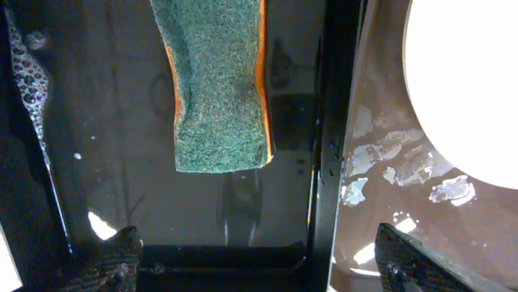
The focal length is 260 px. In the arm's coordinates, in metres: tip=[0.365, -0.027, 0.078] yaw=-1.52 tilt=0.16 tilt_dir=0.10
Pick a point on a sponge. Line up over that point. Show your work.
Sponge: pixel (213, 29)
Spot straight below the gripper: (259, 162)
Error right in the picture ≈ -0.022 m
Error up in the picture ≈ 0.076 m
Picture right, in the arm's axes = (cos(yaw), sin(yaw)) = (cos(-1.52), sin(-1.52)) = (0.051, -0.999)
Picture up, in the arm's axes = (-sin(yaw), cos(yaw)) = (0.999, 0.051)
Move = error right × picture right + error up × picture up = -0.022 × (0.051, -0.999) + 0.076 × (0.999, 0.051) = (0.075, 0.026) m
New position = tip + move = (0.365, -0.027) + (0.075, 0.026) = (0.440, -0.001) m
Length of the move = √(0.075² + 0.026²) = 0.079 m
Lined up before moving (within 0.02 m)? 0.079 ≥ 0.02, so no
